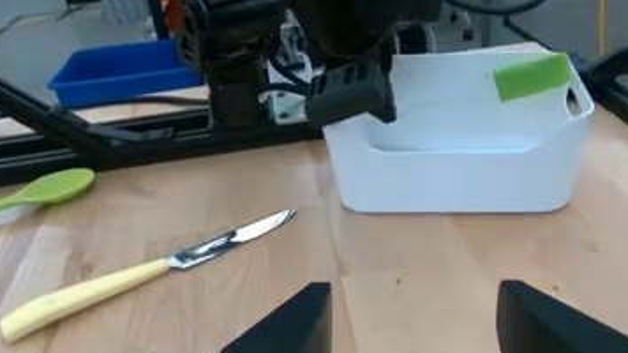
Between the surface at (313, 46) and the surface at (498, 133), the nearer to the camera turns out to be the surface at (313, 46).
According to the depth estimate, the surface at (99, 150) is five hundred fifty-one millimetres from the camera.
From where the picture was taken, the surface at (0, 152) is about five hundred seventy-seven millimetres away.
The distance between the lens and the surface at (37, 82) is three thousand thirty-eight millimetres.
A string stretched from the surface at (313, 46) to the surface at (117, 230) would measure two hundred sixteen millimetres.
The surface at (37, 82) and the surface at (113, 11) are six hundred seventy-five millimetres apart.
